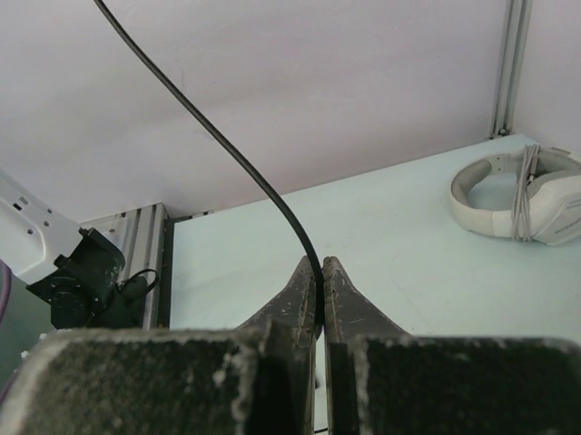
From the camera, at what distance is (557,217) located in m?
0.466

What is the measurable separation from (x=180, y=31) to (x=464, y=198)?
51.0cm

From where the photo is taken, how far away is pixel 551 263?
0.484 metres

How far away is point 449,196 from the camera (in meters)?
0.569

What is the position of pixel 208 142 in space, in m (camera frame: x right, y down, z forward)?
(-0.149, -0.138, 0.733)

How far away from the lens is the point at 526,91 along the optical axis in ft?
2.383

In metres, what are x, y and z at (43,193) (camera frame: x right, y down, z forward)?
(-0.442, -0.043, 0.733)

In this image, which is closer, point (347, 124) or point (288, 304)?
point (288, 304)

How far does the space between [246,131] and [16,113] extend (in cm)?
36.1

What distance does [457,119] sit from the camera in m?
0.796

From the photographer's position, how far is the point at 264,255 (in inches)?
23.81

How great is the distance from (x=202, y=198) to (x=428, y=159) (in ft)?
1.476

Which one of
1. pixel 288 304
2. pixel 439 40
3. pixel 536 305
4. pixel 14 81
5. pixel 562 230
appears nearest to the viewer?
pixel 288 304

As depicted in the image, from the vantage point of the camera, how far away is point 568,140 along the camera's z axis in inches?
25.74

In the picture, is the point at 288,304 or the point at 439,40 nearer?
the point at 288,304

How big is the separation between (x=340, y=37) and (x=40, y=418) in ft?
2.367

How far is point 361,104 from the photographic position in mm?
742

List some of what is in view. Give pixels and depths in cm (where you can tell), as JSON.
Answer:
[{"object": "cord", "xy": [234, 154]}, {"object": "white headset", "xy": [534, 196], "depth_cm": 48.1}]
